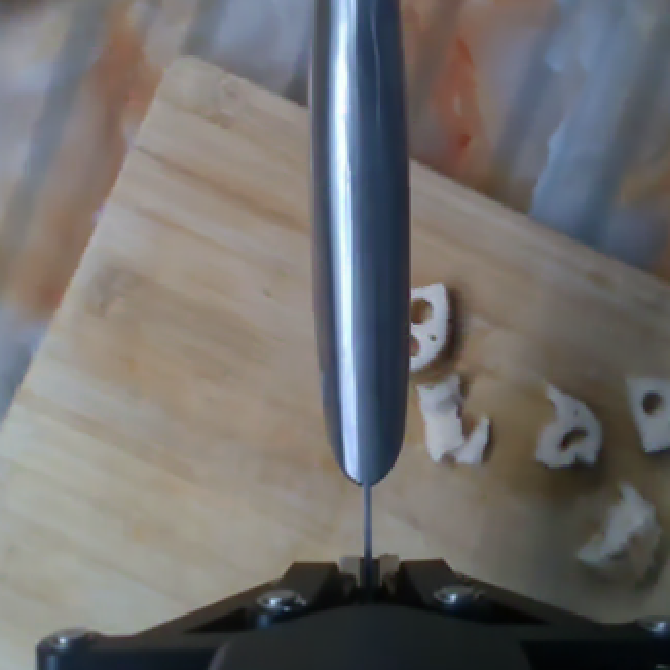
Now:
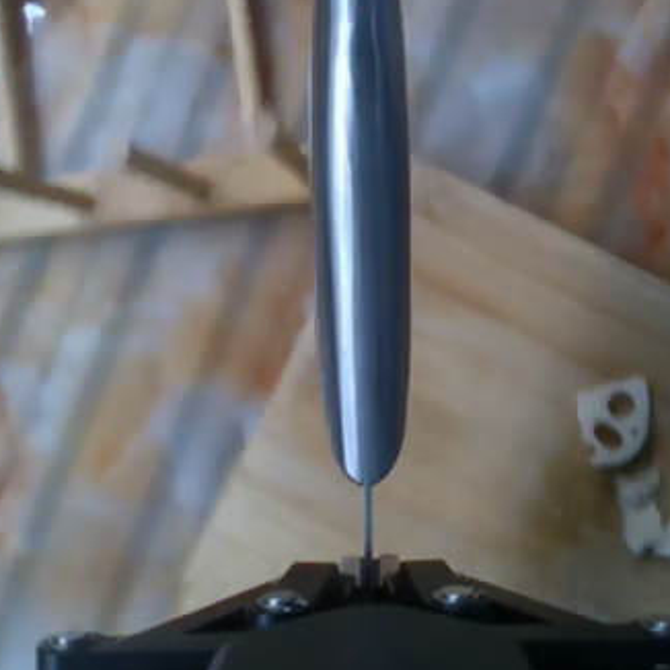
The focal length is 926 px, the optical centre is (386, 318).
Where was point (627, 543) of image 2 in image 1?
[428, 451]
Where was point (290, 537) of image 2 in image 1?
[85, 462]
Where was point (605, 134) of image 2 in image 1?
[404, 33]
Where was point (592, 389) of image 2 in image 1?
hidden
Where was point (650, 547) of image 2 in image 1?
[451, 455]
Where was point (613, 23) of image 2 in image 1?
out of view
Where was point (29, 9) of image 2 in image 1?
out of view
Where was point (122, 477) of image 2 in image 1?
out of view
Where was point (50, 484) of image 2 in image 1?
out of view
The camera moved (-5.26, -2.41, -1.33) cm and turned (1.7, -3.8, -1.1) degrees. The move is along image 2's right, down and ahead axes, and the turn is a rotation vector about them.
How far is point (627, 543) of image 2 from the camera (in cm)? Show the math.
Same point in image 1: (428, 451)
Lens distortion: small
Without the rotation = (428, 451) rotated by (-1.7, 3.8, 1.1) degrees = (487, 481)
Parallax in x = 487 − 627 = -140 px
Pixels from centre = 487 − 386 = 101 px
Depth = (focal length × move right − pixels from centre × move ahead) ÷ parallax = (926 × (-5.26) − 101 × (-1.33)) ÷ (-140) = (-4870.76 − (-134.33)) ÷ (-140) = -4736.43 ÷ (-140) = 33.8 cm
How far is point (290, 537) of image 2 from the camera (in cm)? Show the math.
Same point in image 1: (85, 462)
Lens distortion: small
Without the rotation = (85, 462) rotated by (-1.7, 3.8, 1.1) degrees = (147, 482)
Parallax in x = 147 − 290 = -143 px
Pixels from centre = 147 − 386 = -239 px
Depth = (focal length × move right − pixels from centre × move ahead) ÷ parallax = (926 × (-5.26) − (-239) × (-1.33)) ÷ (-143) = (-4870.76 − 317.87) ÷ (-143) = -5188.63 ÷ (-143) = 36.3 cm
